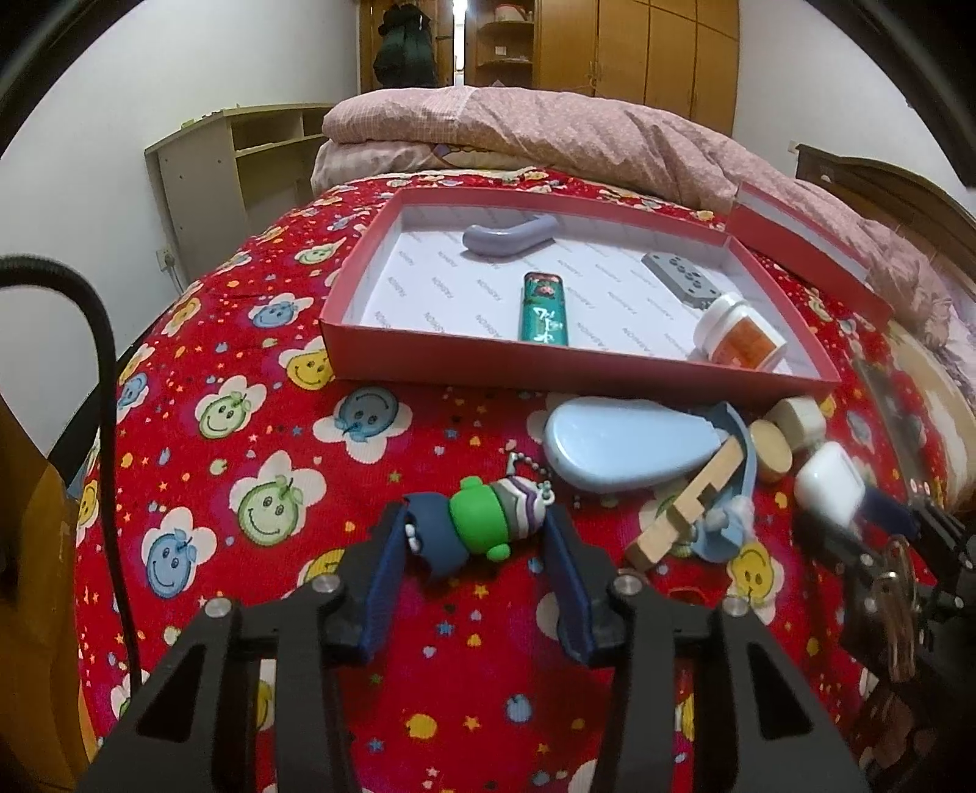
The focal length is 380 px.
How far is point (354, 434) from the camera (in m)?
0.148
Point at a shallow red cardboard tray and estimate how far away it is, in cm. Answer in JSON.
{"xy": [360, 354], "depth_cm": 14.7}
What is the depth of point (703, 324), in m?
0.165
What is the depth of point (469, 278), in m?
0.215
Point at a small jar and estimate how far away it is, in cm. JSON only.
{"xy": [733, 334], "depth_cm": 15.1}
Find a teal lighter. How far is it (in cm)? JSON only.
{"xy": [543, 301], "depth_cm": 18.4}
